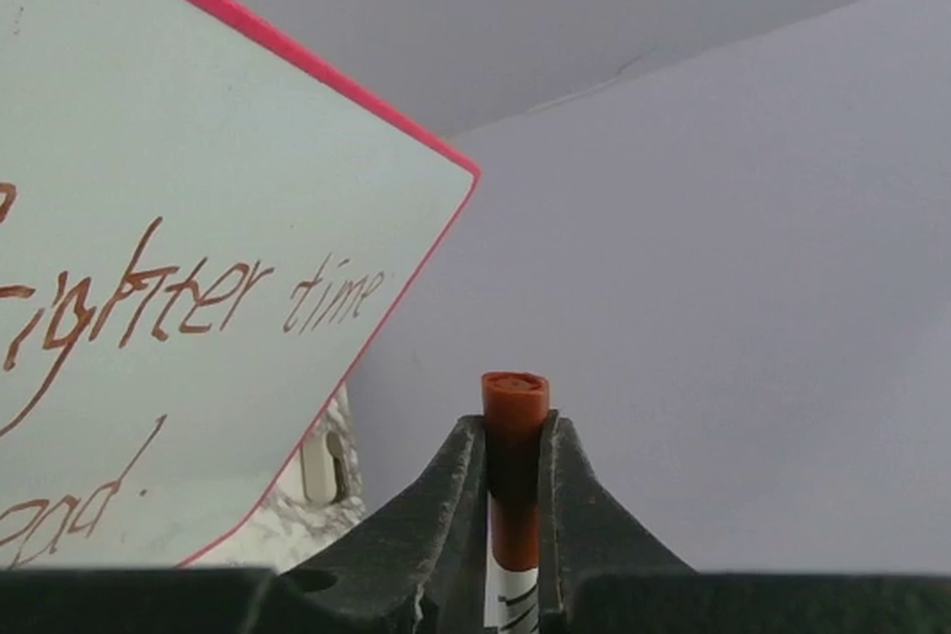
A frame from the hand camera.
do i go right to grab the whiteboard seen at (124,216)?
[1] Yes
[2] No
[2] No
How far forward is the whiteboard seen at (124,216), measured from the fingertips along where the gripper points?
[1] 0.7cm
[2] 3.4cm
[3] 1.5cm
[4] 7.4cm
[4] 7.4cm
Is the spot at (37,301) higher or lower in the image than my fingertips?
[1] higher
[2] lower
[1] higher
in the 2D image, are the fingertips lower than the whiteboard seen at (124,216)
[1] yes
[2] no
[1] yes
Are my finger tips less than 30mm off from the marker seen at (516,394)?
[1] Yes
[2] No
[1] Yes
